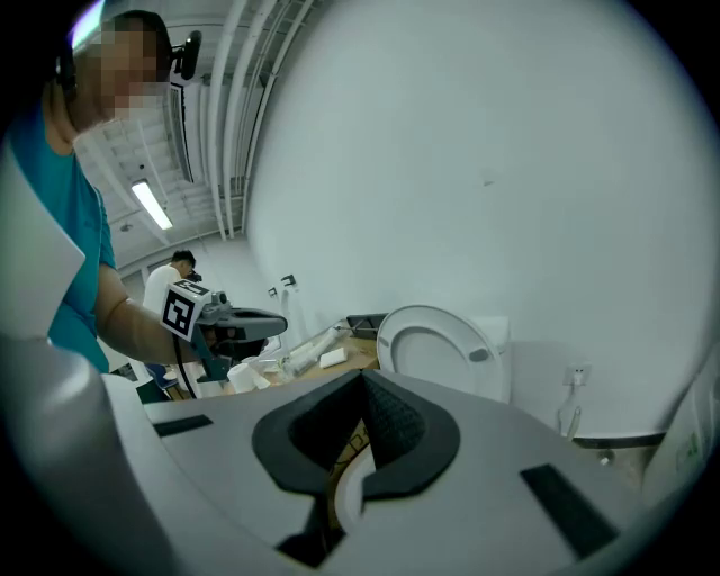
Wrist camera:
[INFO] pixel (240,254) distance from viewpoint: 3.181 m.
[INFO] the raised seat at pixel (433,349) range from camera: 0.378 m.
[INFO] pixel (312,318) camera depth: 1.655 m.
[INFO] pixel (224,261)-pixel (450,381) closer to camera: Pixel (450,381).
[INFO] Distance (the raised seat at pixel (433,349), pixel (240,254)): 4.037 m.
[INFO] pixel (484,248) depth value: 0.416 m.
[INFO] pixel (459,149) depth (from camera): 0.358 m.
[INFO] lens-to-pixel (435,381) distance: 0.395 m.
